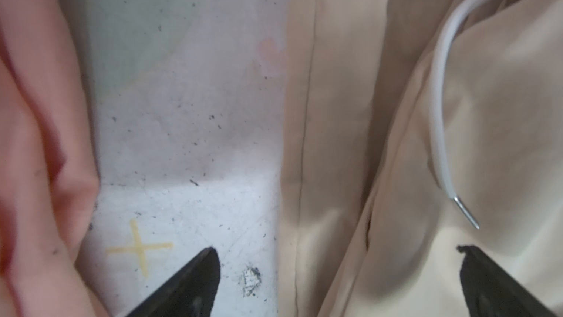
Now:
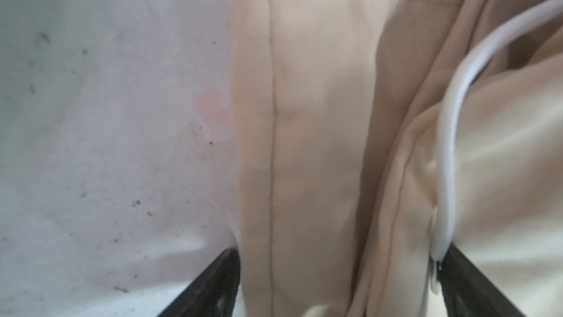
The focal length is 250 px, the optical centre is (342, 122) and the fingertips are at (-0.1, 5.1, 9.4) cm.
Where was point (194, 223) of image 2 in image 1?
[248, 138]
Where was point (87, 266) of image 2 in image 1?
[175, 160]
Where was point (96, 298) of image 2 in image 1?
[177, 186]
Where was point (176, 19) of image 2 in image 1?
out of view
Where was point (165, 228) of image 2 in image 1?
[228, 139]
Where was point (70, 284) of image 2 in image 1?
[162, 171]
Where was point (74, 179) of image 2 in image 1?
[175, 93]
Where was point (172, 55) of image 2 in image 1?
[247, 11]
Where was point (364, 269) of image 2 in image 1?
[374, 185]
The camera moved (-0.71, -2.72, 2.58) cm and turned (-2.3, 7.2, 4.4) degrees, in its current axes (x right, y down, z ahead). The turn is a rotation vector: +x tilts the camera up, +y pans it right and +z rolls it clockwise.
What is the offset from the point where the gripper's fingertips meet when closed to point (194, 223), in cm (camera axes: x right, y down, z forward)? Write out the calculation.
In image 1: (248, 138)
Lens distortion: small
With the camera's turn undone = (248, 138) rotated by (2.3, -7.2, -4.4) degrees = (212, 137)
Disparity in y = 137 − 223 = -86 px
Pixels from centre = 137 − 122 = 15 px
Depth = (focal length × move down − pixels from centre × move ahead) ÷ disparity = (250 × (-2.72) − 15 × 2.58) ÷ (-86) = (-680 − 38.7) ÷ (-86) = -718.7 ÷ (-86) = 8.4 cm
Right of the camera ≈ -4.9 cm
Down from the camera ≈ 3.2 cm
Offset = (right, down, depth) − fingertips = (-4.9, 3.2, 8.4) − (-0.1, 5.1, 9.4) = (-4.8, -1.9, -1.0) cm
Would closing now pinch that exact spot? no
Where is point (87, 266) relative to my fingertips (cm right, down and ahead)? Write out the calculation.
In image 1: (175, 160)
Lens distortion: small
With the camera's turn undone = (175, 160) rotated by (2.3, -7.2, -4.4) degrees = (130, 168)
Disparity in y = 168 − 266 = -98 px
Pixels from centre = 168 − 122 = 46 px
Depth = (focal length × move down − pixels from centre × move ahead) ÷ disparity = (250 × (-2.72) − 46 × 2.58) ÷ (-98) = (-680 − 118.68) ÷ (-98) = -798.68 ÷ (-98) = 8.1 cm
Right of the camera ≈ -8.2 cm
Down from the camera ≈ 4.4 cm
Offset = (right, down, depth) − fingertips = (-8.2, 4.4, 8.1) − (-0.1, 5.1, 9.4) = (-8.1, -0.7, -1.3) cm
Would closing now pinch that exact spot? no
